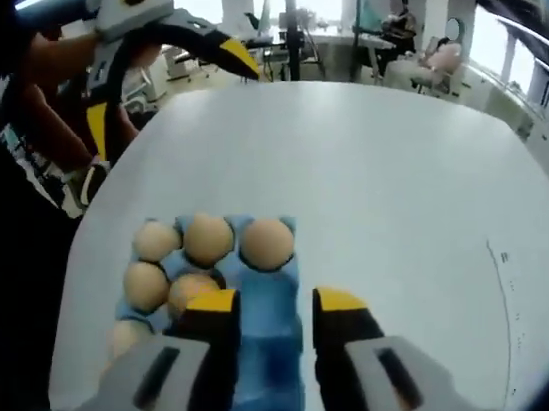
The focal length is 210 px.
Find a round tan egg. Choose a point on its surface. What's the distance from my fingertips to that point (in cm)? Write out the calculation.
Where the fingertips would meet: at (294, 277), depth ≈ 12.8 cm
Round tan egg: at (266, 239), depth ≈ 14.2 cm
Forward = object depth - fingertip depth = 14.2 - 12.8 = 1.4 cm
Right of the fingertips ≈ -1.8 cm
Down from the fingertips ≈ -2.2 cm
Total distance = √(forward² + right² + down²) = √(1.4² + (-1.8)² + (-2.2)²) = 3.2 cm
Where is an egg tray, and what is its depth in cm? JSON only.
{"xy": [259, 355], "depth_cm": 10.2}
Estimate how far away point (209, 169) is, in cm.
26.2
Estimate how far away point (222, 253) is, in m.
0.142
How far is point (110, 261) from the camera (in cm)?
17.1
